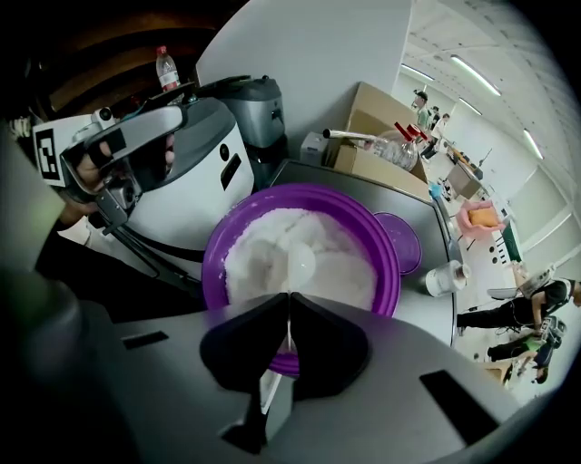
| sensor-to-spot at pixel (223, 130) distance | 342 millimetres |
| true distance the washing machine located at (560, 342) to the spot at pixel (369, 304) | not found |
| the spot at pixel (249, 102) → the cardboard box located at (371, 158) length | 688 millimetres |
